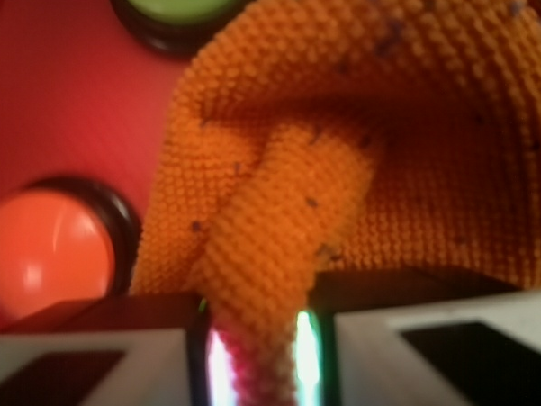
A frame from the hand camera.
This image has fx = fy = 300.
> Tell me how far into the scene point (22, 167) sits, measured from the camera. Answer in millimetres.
160 millimetres
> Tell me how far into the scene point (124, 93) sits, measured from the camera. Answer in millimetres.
161 millimetres
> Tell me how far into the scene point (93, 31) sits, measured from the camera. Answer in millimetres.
157 millimetres
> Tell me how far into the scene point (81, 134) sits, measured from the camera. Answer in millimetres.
161 millimetres
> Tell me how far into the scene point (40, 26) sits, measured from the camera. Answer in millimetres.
156 millimetres
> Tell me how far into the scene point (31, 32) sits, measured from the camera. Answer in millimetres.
156 millimetres
